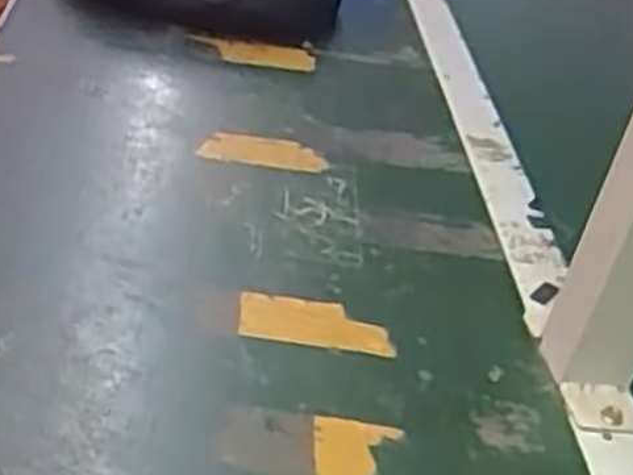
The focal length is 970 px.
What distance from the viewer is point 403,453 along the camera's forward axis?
50.1 cm

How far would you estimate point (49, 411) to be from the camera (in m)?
0.466

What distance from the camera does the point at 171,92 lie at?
800 millimetres

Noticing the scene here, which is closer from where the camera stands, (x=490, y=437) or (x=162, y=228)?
(x=490, y=437)

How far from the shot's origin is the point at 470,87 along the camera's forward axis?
0.948 metres

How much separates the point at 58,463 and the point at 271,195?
293 millimetres

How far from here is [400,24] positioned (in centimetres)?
103.5

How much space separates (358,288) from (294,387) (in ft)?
0.347

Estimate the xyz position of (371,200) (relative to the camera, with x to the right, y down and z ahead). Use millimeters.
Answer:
(37, -26, 707)

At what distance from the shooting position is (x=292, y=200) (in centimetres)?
68.6

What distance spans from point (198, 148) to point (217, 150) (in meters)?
0.015

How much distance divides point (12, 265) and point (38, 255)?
0.062ft

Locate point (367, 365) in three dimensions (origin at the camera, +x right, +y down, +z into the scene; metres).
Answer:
(0.028, 0.072, 0.556)

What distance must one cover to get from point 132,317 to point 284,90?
35.8 centimetres

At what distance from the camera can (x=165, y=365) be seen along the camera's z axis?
0.512 meters

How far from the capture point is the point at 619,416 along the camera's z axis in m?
0.556

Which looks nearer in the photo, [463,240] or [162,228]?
[162,228]

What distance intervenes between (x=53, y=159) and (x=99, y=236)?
10.0 centimetres

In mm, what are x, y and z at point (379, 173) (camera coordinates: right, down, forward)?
(45, -47, 742)

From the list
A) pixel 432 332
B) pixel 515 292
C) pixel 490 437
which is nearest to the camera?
pixel 490 437

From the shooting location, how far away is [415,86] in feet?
2.992

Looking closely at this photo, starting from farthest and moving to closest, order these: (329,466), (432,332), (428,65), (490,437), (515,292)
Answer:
1. (428,65)
2. (515,292)
3. (432,332)
4. (490,437)
5. (329,466)

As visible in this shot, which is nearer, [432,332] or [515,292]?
[432,332]
